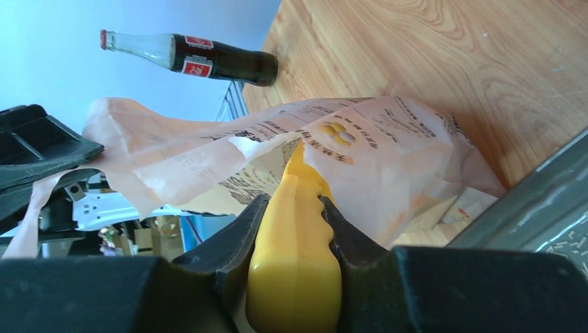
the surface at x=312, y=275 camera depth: 3 in
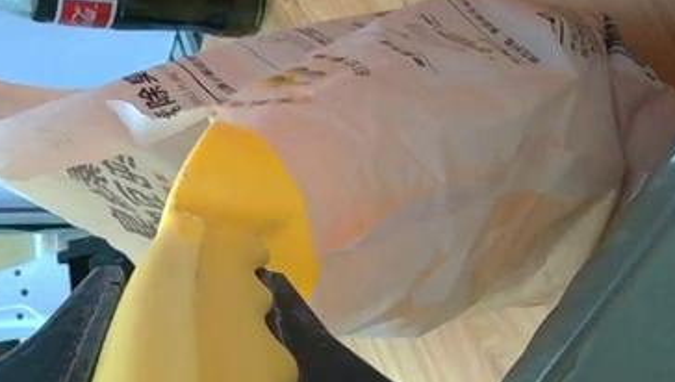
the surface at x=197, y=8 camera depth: 25 in
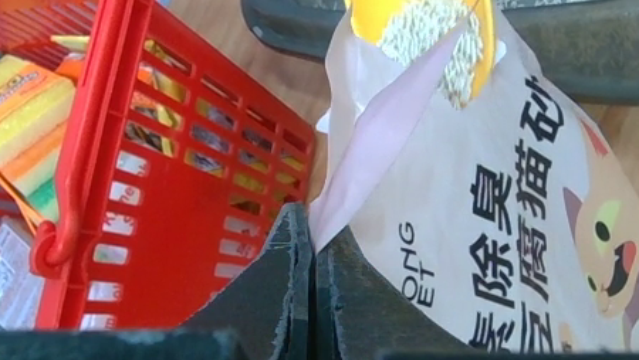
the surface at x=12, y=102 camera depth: 16 in
